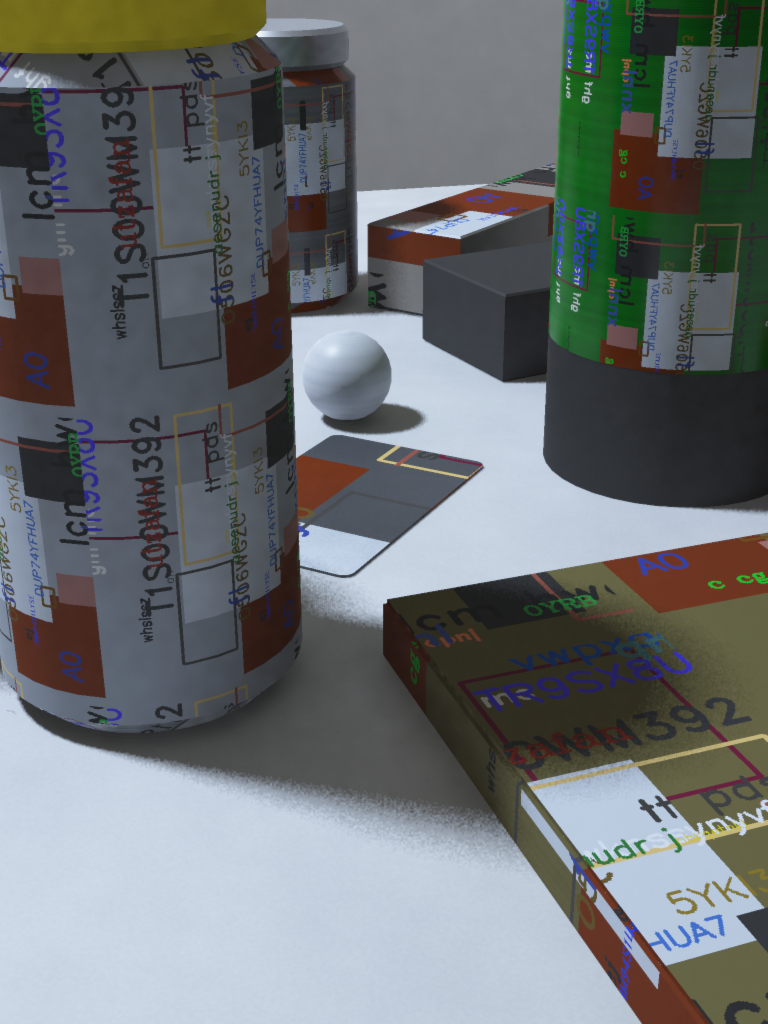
Prompt: Depth estimate for the ball at (346, 375), please. Don't use digits.
Response: seventeen inches

Prompt: Give me the depth of the spot at pixel (547, 324). Don't use digits.
Response: nineteen inches

Prompt: Checking: how far is the spot at pixel (606, 577) from my camera right now? Don't use digits.
Response: thirteen inches

